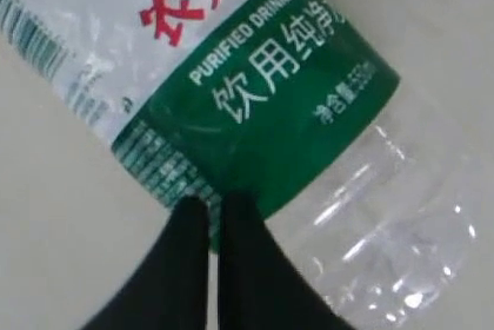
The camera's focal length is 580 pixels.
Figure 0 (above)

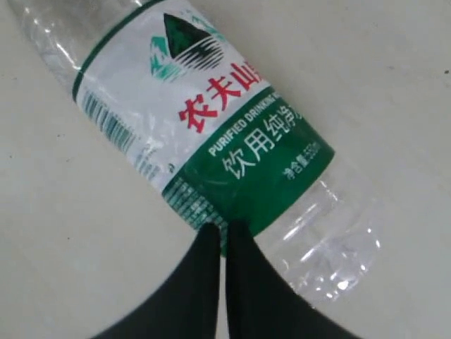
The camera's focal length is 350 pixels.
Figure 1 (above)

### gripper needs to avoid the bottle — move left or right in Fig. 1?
left

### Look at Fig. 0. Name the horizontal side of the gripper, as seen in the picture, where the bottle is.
right

